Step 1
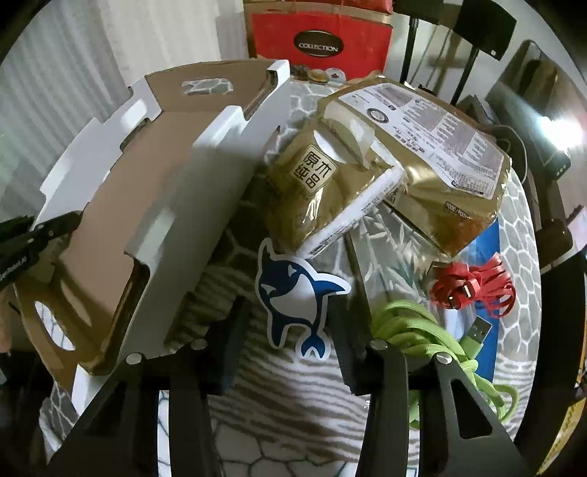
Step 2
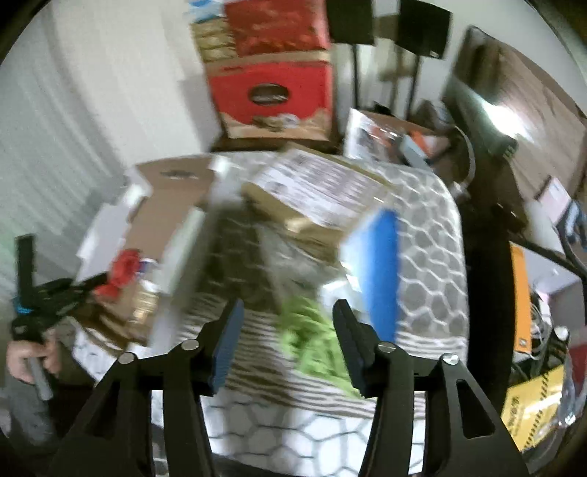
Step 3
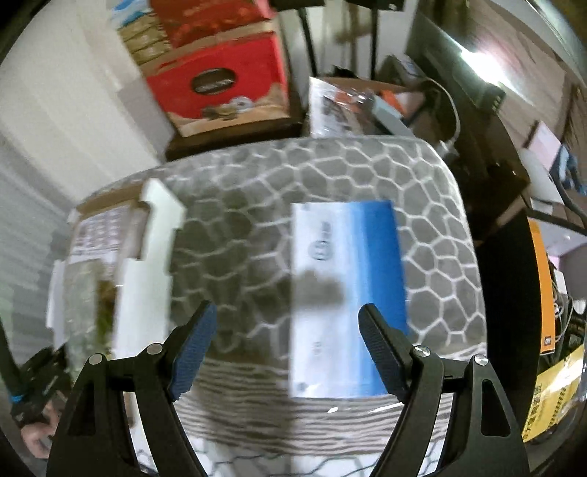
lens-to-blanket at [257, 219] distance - 21.7 cm
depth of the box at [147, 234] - 17.0 cm
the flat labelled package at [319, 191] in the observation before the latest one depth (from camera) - 22.4 cm
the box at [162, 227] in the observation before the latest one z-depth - 28.4 cm
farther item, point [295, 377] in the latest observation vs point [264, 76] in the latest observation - point [264, 76] in the latest observation
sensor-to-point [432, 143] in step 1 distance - 11.3 cm
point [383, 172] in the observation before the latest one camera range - 29.7 cm
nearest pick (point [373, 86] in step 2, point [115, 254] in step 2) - point [115, 254] in step 2
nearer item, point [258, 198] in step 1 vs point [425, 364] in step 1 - point [425, 364] in step 1
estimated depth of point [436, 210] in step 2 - 25.8 cm
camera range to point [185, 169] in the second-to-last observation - 28.2 cm
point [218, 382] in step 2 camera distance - 6.6 cm
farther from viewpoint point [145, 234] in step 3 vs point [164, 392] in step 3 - point [145, 234] in step 3
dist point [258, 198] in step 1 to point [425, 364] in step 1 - 13.9 cm
